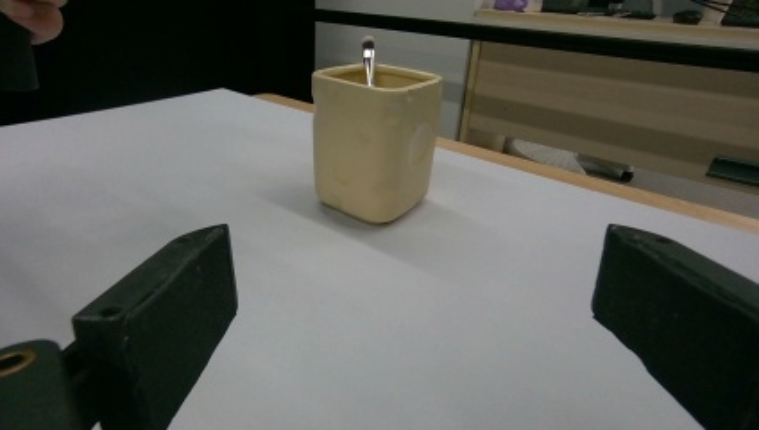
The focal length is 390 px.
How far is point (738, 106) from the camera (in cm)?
107.8
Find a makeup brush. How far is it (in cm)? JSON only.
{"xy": [367, 51], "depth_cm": 32.0}
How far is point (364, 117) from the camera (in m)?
0.27
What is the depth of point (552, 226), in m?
0.33
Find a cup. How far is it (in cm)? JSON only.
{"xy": [375, 120], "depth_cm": 26.5}
